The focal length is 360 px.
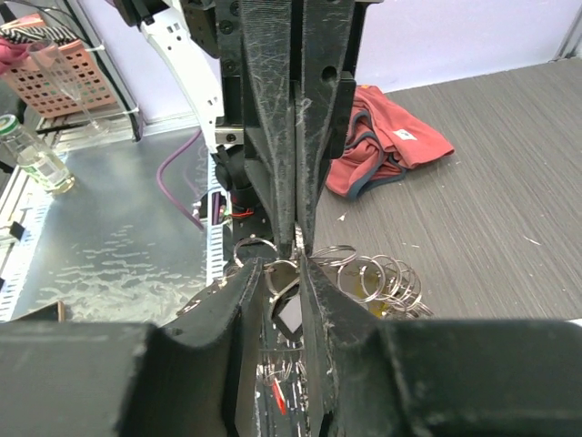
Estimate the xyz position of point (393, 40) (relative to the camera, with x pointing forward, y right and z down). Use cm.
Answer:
(75.9, 23.0, -39.0)

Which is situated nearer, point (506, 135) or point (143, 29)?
point (143, 29)

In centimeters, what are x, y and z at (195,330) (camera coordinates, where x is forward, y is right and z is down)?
(7.5, -1.9, 2.3)

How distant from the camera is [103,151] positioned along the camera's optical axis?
81.4 cm

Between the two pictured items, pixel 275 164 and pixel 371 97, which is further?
pixel 371 97

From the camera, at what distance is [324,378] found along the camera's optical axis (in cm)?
7.2

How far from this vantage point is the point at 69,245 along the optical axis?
662 millimetres

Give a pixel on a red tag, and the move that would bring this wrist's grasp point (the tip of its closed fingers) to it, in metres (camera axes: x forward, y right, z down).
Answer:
(280, 401), offset (0.310, -0.005, 0.214)

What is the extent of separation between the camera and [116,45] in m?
0.705

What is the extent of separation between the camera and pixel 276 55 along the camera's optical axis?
152 mm

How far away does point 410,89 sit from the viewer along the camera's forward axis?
2.602 ft

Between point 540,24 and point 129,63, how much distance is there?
34.83 inches

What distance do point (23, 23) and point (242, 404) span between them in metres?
0.965

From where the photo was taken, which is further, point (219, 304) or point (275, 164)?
point (275, 164)

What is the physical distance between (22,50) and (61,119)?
18.5cm

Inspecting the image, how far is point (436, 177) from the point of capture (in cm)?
63.8

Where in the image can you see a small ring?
(289, 274)

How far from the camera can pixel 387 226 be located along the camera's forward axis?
592 mm

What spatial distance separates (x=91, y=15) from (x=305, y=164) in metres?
0.722
